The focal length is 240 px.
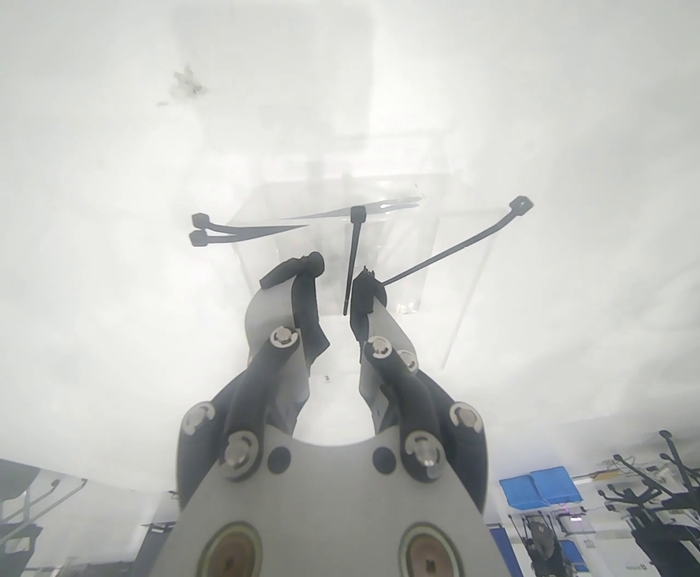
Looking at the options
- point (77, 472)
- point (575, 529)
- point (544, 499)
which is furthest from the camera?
point (575, 529)

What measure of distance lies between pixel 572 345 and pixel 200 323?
0.927 feet

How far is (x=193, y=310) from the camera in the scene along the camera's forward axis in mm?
165

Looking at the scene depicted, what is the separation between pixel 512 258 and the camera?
14.1 centimetres

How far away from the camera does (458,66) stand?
0.294 ft

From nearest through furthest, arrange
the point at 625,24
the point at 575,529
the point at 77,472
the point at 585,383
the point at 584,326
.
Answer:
the point at 625,24, the point at 584,326, the point at 585,383, the point at 77,472, the point at 575,529

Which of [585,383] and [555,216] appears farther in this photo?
[585,383]

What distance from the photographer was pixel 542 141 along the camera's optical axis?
0.104 meters

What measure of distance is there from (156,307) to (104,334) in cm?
5.5

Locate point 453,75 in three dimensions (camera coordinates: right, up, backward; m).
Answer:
(0.044, 0.079, -0.091)

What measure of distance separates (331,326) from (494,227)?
0.116 m

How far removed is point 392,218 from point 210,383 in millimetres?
212

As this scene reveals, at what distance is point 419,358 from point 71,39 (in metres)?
0.245

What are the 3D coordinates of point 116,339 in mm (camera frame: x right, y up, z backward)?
(-165, -40, -182)

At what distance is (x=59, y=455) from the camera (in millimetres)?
326

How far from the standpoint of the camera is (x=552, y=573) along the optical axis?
10.845 feet

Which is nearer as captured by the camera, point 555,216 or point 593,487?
point 555,216

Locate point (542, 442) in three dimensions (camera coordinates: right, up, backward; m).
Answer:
(1.809, -1.366, -2.138)

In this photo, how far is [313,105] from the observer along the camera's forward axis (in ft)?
0.317

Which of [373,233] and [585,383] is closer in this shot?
[373,233]

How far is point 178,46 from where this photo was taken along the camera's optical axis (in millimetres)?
86

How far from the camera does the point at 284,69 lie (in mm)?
90

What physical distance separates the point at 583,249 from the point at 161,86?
8.60 inches
